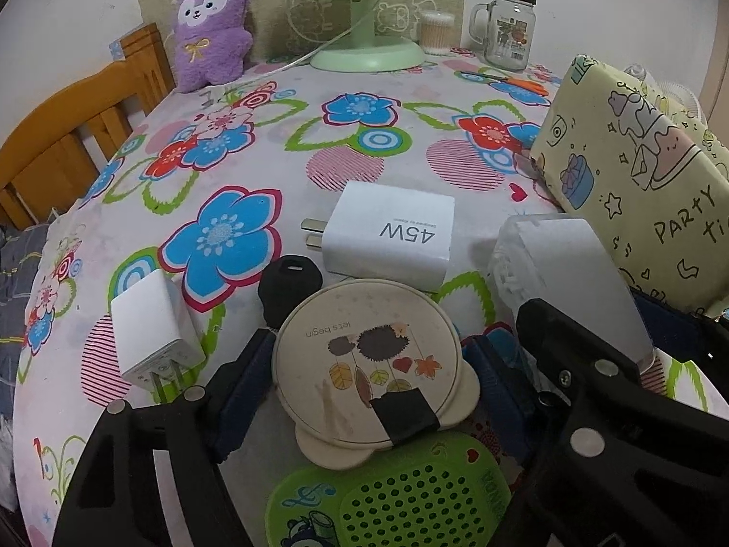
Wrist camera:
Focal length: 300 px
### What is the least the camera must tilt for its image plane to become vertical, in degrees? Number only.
56

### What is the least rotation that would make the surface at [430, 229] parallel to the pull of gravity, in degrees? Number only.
89

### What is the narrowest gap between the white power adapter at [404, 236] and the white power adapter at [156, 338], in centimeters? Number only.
7

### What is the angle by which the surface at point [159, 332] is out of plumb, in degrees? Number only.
88

